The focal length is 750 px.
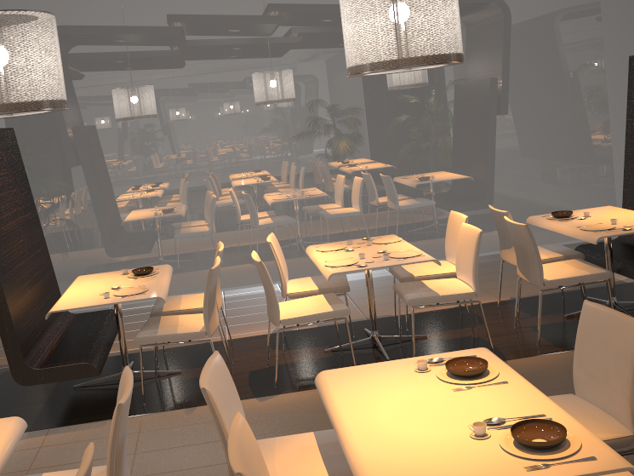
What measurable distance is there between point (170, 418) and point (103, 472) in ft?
5.66

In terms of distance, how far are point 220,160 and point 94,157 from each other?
1.29m

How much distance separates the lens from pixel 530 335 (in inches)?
225

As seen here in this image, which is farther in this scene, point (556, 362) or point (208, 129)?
point (208, 129)

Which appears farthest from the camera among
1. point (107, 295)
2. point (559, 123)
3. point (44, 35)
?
point (559, 123)

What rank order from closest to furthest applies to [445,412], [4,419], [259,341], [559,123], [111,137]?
[445,412]
[4,419]
[259,341]
[111,137]
[559,123]

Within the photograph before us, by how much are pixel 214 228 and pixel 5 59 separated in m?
4.43

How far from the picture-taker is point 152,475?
162 inches

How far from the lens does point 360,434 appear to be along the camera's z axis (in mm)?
2637

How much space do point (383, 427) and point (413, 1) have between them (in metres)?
2.12

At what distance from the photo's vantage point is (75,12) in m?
7.28

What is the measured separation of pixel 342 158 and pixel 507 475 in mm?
5840

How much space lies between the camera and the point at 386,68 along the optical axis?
149 inches

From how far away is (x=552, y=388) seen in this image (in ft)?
15.5

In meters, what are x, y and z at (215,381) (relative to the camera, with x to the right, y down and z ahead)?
(-0.40, 0.57, 3.03)

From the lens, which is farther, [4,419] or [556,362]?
[556,362]

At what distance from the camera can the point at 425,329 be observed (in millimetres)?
6109

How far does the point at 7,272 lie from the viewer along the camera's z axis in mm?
4861

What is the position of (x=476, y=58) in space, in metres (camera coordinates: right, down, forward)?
(1.69, -1.90, 7.96)

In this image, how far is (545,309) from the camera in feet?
20.7

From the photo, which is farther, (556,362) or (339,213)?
(339,213)

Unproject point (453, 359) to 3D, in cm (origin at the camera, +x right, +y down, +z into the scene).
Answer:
(55, 49, 315)

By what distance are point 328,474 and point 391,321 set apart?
356 centimetres
